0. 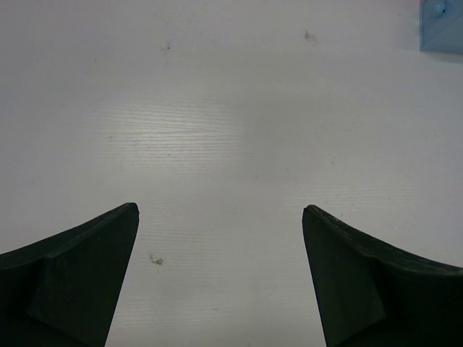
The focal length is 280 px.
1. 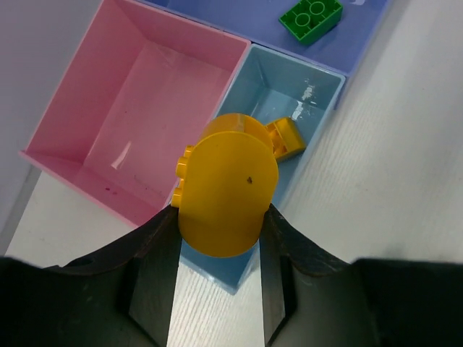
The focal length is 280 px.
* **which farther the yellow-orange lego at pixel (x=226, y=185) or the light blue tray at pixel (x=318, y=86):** The light blue tray
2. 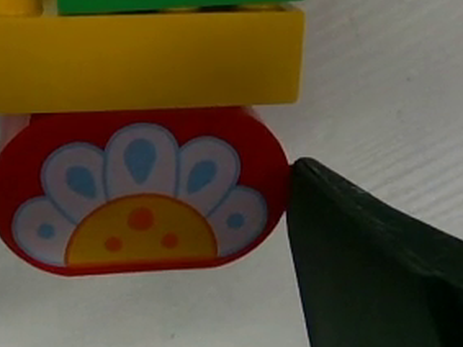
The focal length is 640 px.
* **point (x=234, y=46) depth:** 12 centimeters
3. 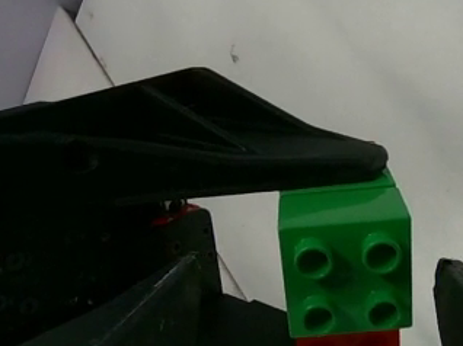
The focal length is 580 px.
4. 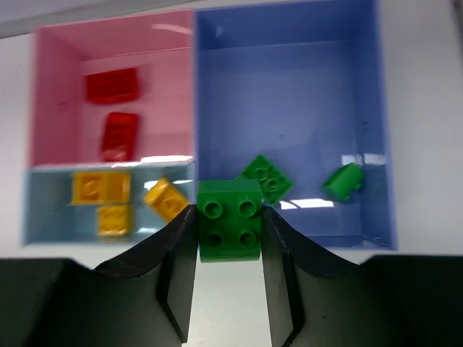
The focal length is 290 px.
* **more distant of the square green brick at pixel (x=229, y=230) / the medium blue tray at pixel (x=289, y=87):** The medium blue tray
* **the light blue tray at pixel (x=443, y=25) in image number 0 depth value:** 36 centimeters
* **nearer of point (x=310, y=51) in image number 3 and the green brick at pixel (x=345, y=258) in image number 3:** The green brick at pixel (x=345, y=258) in image number 3
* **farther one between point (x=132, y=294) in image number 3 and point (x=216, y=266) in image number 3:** Point (x=216, y=266) in image number 3
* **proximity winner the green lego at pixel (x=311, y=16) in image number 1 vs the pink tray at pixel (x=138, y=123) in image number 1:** The green lego
